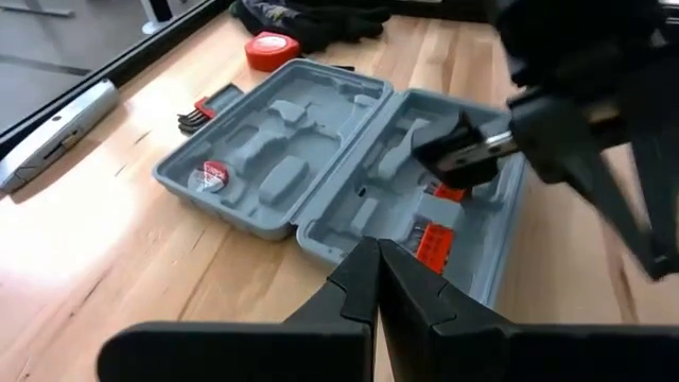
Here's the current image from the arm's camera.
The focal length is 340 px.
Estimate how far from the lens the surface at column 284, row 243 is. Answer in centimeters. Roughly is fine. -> 24 cm.
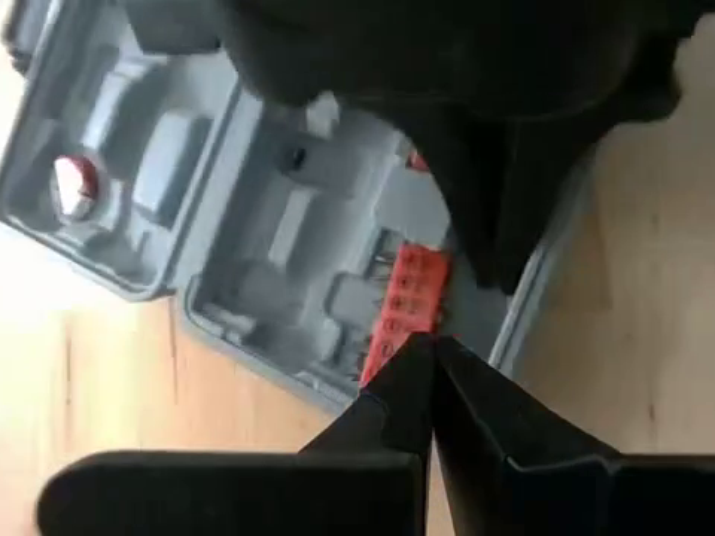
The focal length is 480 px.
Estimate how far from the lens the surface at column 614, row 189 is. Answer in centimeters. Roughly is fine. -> 14 cm.
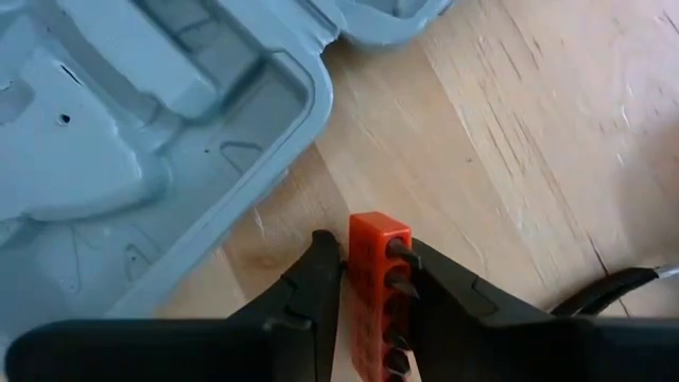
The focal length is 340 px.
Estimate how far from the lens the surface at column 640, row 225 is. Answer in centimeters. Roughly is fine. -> 11 cm.
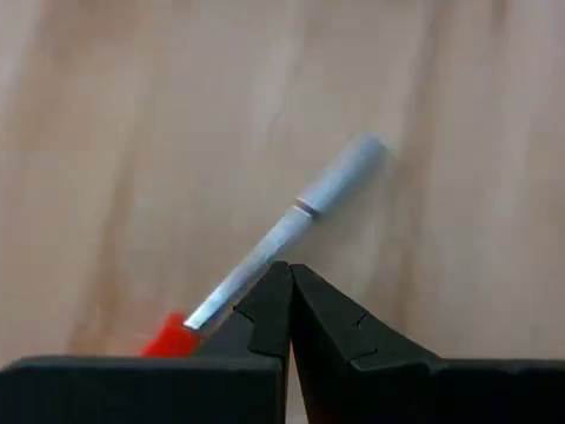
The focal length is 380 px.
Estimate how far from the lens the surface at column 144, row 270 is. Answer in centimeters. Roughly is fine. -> 11 cm.
